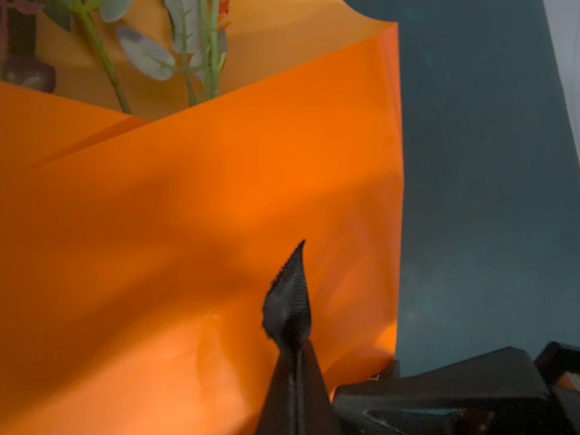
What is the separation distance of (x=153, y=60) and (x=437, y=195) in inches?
9.68

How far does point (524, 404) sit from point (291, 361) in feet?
0.29

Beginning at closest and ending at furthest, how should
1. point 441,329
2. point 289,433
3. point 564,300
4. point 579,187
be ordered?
point 289,433 → point 441,329 → point 564,300 → point 579,187

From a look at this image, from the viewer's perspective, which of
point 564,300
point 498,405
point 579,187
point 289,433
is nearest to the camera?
point 289,433

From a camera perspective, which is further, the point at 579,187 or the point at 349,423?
the point at 579,187

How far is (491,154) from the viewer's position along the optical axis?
0.987 ft

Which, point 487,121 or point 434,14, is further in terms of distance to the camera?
point 487,121

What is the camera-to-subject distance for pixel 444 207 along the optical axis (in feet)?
0.86

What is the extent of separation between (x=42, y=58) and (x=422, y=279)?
28.3 centimetres

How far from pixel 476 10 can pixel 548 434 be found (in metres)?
0.37

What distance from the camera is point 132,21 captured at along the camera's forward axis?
143 mm

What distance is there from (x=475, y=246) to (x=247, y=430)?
0.26 meters

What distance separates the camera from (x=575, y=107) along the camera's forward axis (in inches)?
16.65

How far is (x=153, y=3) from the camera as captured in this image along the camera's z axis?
0.15m

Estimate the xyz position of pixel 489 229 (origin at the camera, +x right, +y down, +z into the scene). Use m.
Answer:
(0.211, 0.012, 0.293)

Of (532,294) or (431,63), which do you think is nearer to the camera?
(431,63)

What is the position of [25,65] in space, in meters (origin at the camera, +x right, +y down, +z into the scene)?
(-0.117, -0.063, 0.123)

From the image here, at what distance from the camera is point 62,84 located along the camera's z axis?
0.13m

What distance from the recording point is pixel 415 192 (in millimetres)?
245

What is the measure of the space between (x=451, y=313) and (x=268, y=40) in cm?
26.3

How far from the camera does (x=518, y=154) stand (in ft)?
1.07

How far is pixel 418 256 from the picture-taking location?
0.24 m

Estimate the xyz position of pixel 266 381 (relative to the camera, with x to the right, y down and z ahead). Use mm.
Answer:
(-12, 81, 152)
